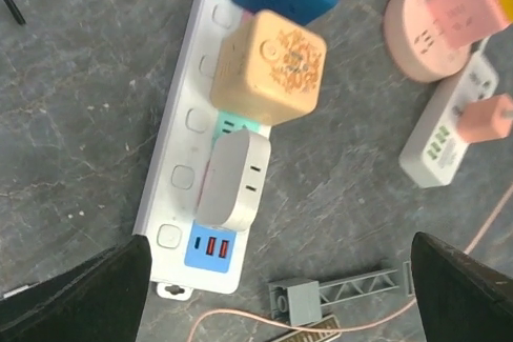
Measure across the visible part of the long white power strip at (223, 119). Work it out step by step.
True size ≈ 8.0 cm
Opposite edges: (165, 108), (269, 129)
Size in the image = sqrt((269 - 165)^2 + (129 - 108)^2) = 106 px
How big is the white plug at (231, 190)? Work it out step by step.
True size ≈ 6.3 cm
Opposite edges: (223, 228), (245, 130)
Size in the image = sqrt((245 - 223)^2 + (228 - 130)^2) = 100 px
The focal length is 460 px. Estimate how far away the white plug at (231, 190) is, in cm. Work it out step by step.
Depth = focal length * true size / size in the image = 460 * 6.3 / 100 = 29.0 cm
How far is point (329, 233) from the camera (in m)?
0.413
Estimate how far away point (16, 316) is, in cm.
8.3
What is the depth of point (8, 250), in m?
0.286
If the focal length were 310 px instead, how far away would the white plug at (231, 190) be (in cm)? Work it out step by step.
Depth = focal length * true size / size in the image = 310 * 6.3 / 100 = 19.5 cm
